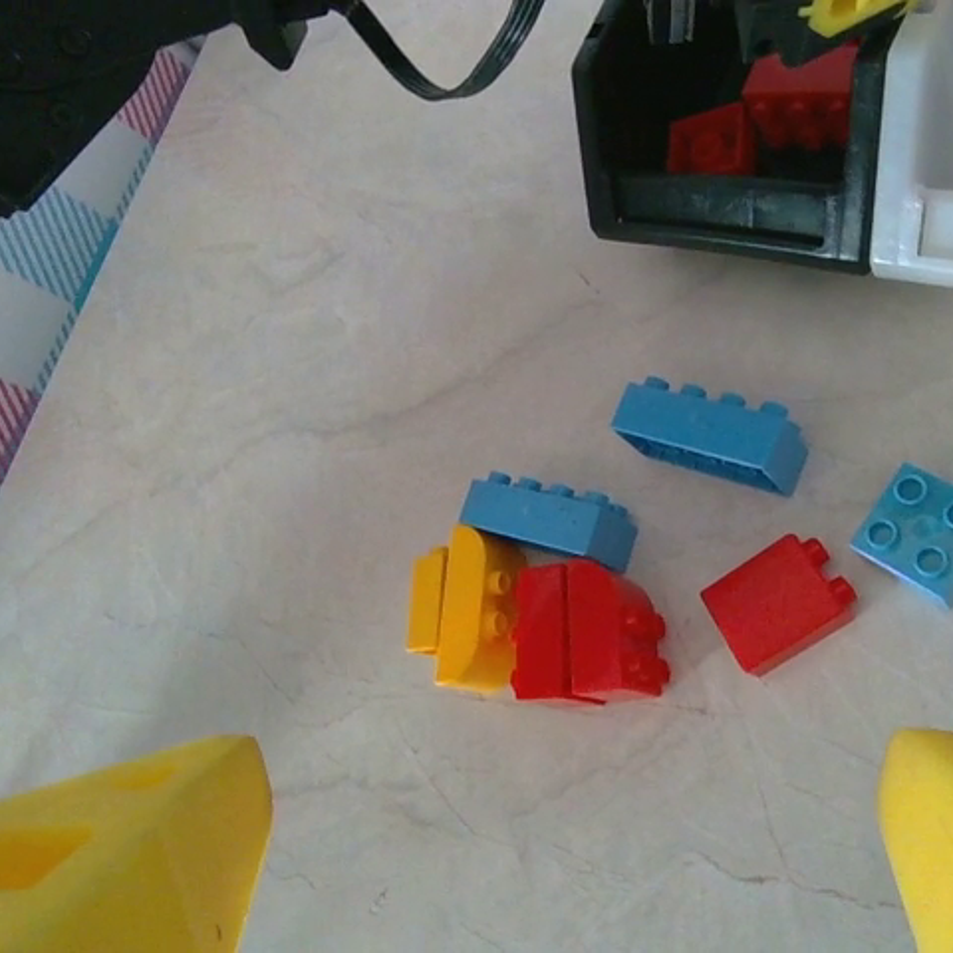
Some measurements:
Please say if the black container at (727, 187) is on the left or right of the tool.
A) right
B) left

A)

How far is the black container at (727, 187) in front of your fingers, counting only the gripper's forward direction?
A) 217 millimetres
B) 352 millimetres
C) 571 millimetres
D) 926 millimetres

A)

